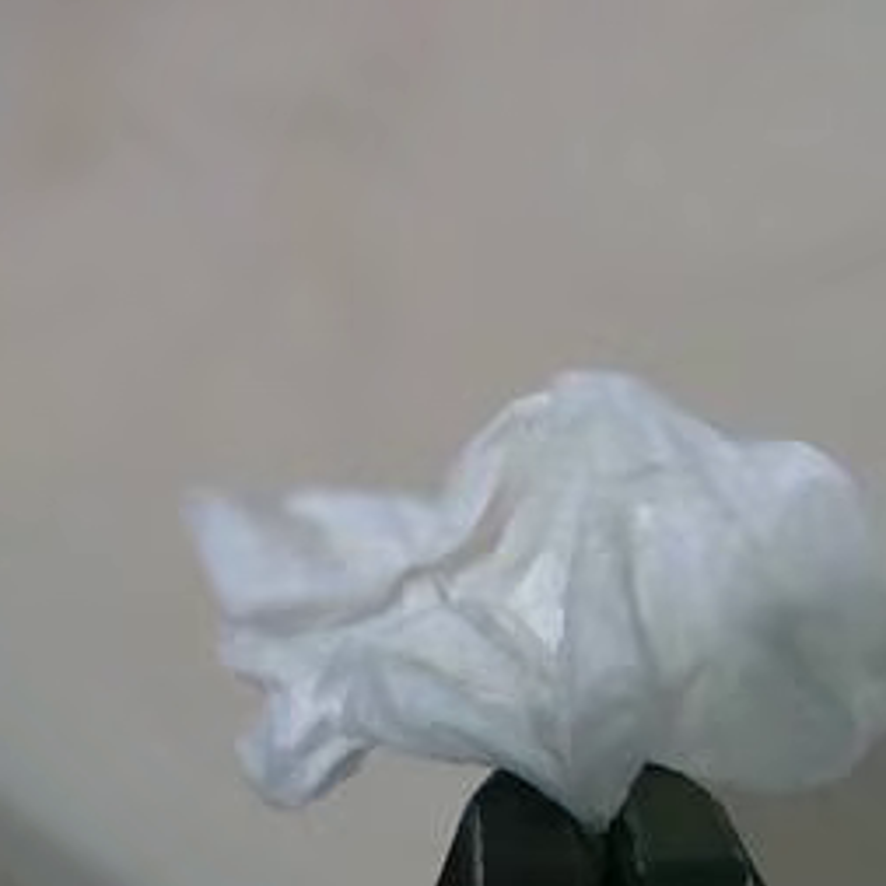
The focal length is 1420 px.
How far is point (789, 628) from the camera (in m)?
0.11
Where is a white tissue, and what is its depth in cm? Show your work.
Position in the image: (625, 590)
Edges: (241, 675), (872, 541)
Apparent span = √((872 - 241)² + (675 - 541)²) = 645 px
Real span ≈ 5.2 cm
Distance = focal length × real span / apparent span = 1420 × 5.2 / 645 = 11.4 cm
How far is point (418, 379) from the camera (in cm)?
24.1
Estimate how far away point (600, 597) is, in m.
0.11
